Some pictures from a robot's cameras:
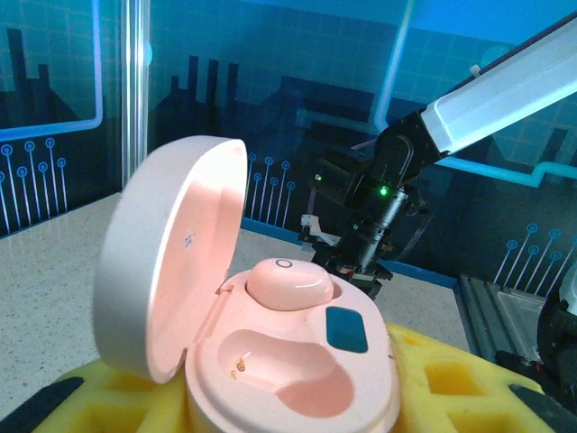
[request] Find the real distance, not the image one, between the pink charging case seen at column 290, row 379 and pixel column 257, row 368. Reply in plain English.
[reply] That's roughly 0.7 cm.
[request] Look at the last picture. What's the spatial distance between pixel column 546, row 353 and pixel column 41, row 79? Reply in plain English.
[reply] Roughly 76.6 cm in a straight line.
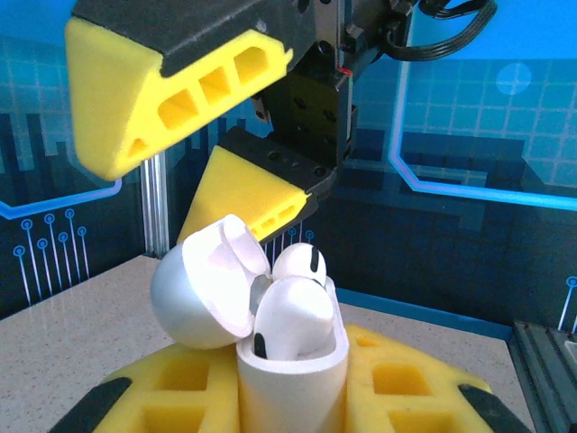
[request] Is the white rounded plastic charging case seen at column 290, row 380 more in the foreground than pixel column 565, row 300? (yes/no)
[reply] Yes
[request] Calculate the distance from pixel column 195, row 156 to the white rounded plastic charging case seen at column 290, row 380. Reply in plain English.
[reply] approx 72.0 cm
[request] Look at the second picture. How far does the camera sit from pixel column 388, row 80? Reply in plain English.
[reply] Roughly 56.0 cm from the viewpoint.
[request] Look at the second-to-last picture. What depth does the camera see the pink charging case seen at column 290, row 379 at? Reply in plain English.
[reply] Estimated at 7.5 cm.
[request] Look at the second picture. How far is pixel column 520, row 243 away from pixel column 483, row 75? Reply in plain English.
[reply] Just about 26.1 cm.
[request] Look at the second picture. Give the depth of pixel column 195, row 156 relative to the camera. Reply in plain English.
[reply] It's about 73.2 cm away.
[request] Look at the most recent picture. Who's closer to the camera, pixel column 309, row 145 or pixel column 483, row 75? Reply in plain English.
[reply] Pixel column 309, row 145.
